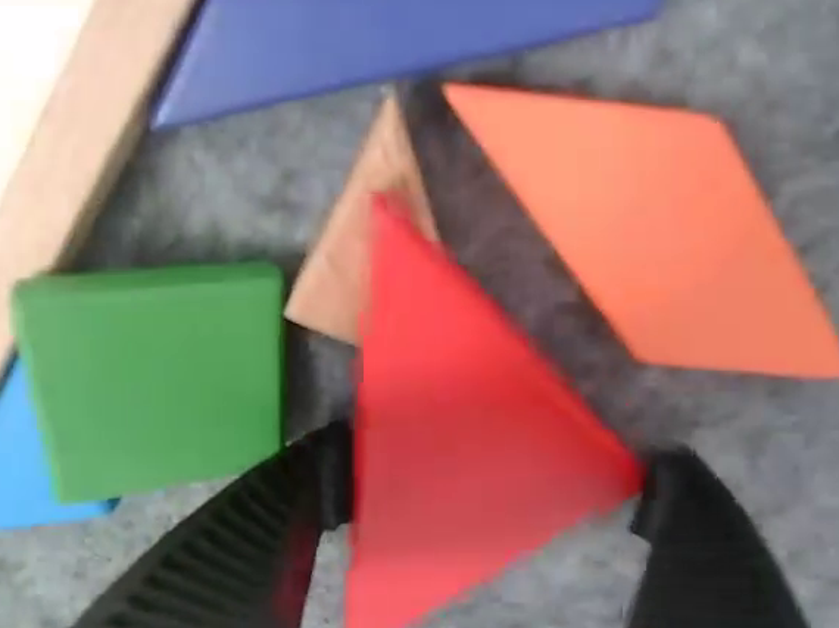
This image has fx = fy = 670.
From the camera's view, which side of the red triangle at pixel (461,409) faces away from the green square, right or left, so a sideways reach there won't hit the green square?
Right.
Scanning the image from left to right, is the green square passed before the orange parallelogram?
Yes.
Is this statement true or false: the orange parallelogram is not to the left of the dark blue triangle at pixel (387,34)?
True.
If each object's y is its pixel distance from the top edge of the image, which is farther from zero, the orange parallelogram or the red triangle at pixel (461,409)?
The red triangle.
